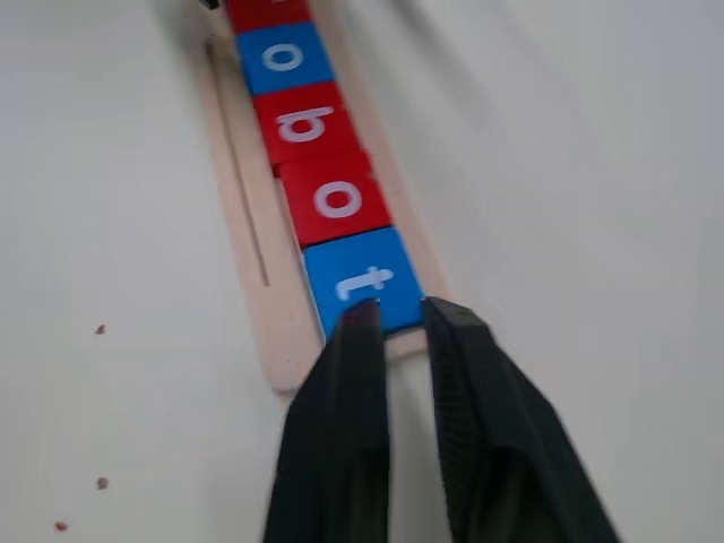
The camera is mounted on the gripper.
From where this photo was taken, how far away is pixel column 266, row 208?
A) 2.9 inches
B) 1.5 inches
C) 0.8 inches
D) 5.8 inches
D) 5.8 inches

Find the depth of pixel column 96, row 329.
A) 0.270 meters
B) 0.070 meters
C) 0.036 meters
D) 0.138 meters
D) 0.138 meters

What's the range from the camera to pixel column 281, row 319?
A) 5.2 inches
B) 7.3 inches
A) 5.2 inches

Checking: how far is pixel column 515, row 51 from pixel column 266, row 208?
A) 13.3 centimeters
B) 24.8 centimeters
A) 13.3 centimeters

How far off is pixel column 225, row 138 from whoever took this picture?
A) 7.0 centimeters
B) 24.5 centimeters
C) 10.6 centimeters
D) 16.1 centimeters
D) 16.1 centimeters

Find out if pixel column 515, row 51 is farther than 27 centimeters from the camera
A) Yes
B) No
B) No

